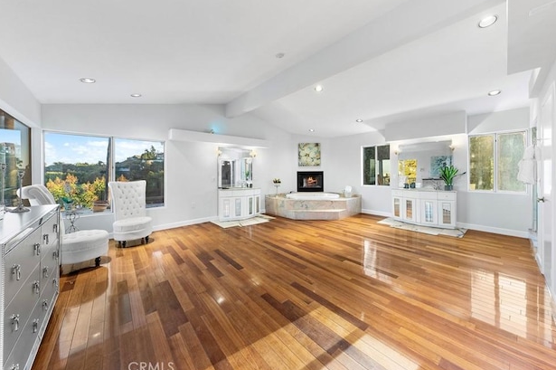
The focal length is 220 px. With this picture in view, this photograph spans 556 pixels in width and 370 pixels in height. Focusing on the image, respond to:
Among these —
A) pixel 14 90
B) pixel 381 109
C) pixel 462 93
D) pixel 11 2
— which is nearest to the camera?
pixel 11 2

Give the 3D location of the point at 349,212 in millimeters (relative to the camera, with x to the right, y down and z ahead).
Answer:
(2231, 844, 7000)

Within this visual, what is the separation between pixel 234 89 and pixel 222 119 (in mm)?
1708

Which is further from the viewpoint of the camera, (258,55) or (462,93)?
(462,93)

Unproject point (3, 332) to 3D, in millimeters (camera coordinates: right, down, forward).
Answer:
(-1480, 793, 1200)

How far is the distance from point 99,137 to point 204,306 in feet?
14.6

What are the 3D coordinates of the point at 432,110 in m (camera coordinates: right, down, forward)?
(3.54, -1.70, 5.11)

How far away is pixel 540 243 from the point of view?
327 centimetres

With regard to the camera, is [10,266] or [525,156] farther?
[525,156]

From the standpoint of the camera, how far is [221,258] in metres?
3.63

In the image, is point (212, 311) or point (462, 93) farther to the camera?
point (462, 93)

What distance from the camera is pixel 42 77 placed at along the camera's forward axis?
9.73ft

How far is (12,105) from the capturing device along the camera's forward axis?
2.76m

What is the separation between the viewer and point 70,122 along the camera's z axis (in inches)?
167

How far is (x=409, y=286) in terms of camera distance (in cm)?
271

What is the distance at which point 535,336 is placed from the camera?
1.91 meters

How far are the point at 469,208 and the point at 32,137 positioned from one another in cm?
917

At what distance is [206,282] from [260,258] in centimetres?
101

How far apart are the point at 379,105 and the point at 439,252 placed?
318cm

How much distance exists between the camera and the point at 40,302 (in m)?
1.81

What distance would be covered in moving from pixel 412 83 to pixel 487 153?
3030 mm

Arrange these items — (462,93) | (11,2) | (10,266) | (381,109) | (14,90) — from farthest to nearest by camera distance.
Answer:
1. (381,109)
2. (462,93)
3. (14,90)
4. (11,2)
5. (10,266)

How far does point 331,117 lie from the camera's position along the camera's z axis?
6068 millimetres
